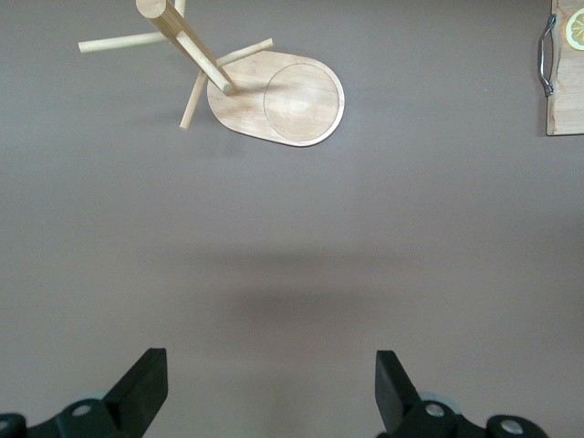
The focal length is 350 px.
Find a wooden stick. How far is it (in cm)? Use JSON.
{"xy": [144, 38], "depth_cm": 33.3}
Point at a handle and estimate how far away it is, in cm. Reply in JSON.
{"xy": [548, 87], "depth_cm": 54.6}
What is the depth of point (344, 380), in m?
0.63
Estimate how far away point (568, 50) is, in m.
0.53
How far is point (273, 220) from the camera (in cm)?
59.5
